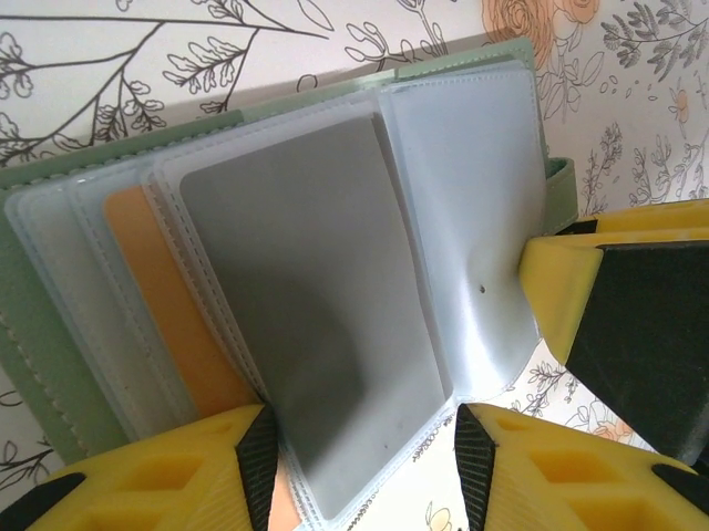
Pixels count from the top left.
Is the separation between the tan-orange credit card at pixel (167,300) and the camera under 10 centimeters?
Yes.

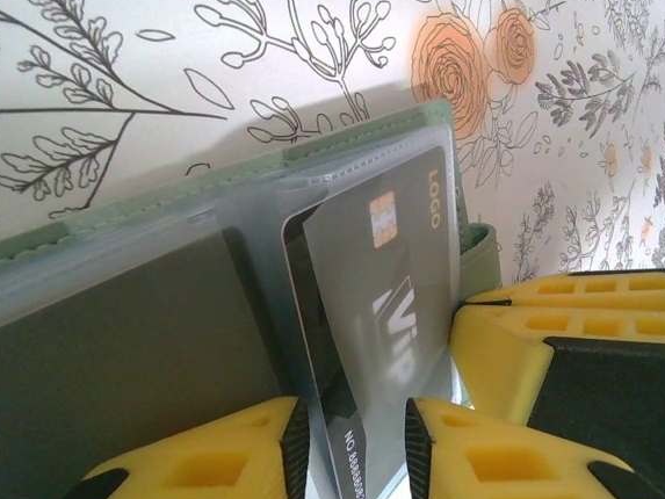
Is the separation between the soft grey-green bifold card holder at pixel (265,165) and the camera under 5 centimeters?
No.

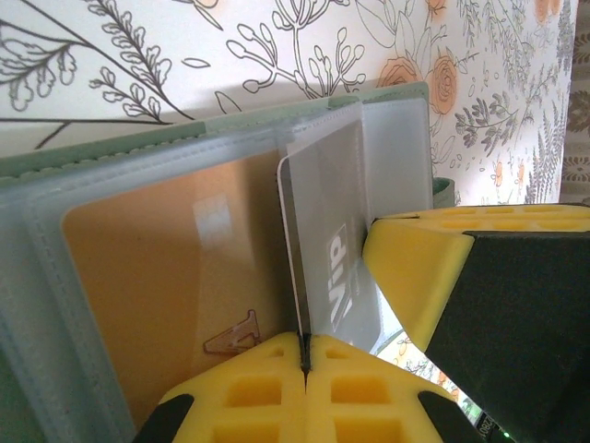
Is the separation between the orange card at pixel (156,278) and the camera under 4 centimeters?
No.

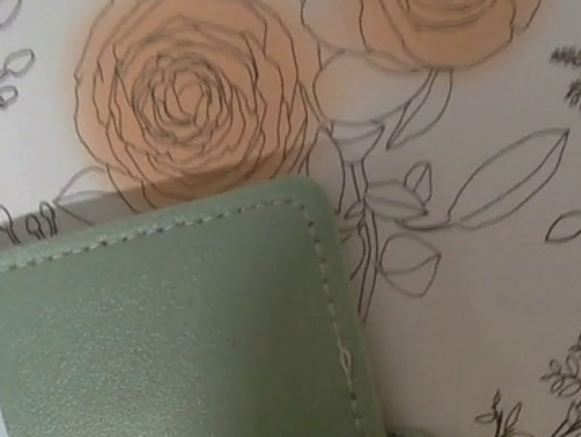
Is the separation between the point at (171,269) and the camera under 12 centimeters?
Yes.

